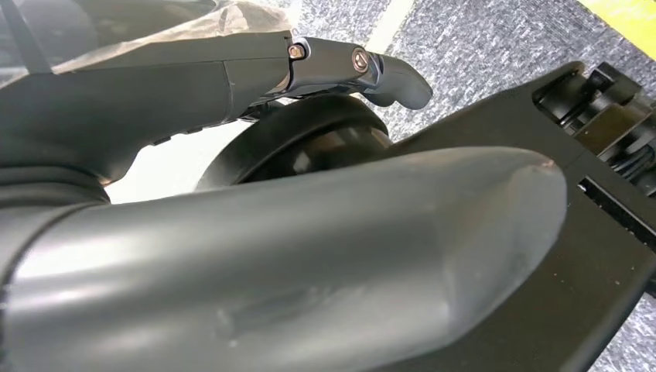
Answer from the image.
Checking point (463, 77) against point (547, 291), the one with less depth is point (547, 291).
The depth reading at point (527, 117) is 7 inches.
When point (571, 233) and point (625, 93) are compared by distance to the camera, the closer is point (571, 233).
